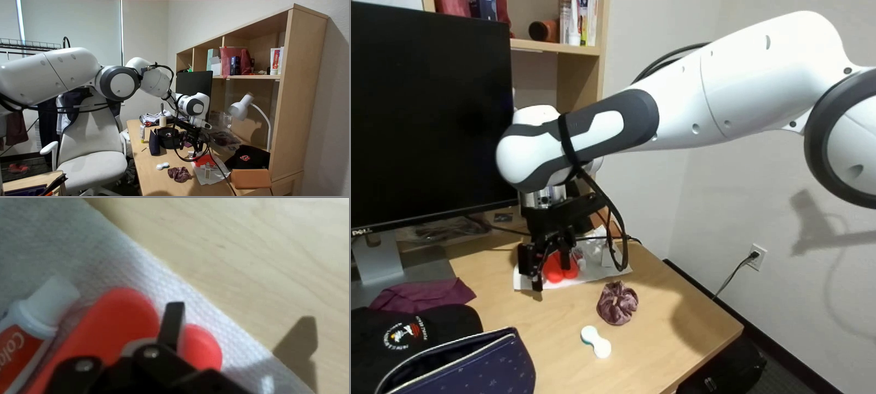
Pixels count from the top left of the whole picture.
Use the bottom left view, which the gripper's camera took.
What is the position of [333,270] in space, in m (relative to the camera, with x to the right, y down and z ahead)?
(0.090, -0.015, 0.205)

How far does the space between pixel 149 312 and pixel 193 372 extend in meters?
0.094

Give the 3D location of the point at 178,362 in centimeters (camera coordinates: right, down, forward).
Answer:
(0.1, 1.9, 11.2)

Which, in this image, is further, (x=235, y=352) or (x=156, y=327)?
(x=235, y=352)

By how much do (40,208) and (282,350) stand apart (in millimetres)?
152

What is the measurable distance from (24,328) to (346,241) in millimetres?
176

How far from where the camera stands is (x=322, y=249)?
0.668 feet

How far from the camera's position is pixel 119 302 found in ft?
0.625

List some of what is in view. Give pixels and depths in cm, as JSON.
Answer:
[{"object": "toothpaste tube", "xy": [7, 366], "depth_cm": 20.1}]

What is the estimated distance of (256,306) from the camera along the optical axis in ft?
0.689

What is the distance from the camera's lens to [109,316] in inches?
7.46

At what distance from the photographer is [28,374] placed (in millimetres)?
205

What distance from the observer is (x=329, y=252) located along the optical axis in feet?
0.668

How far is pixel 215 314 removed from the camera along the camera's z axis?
0.690 feet

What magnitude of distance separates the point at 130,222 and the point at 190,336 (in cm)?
6.9

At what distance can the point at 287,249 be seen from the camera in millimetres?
204
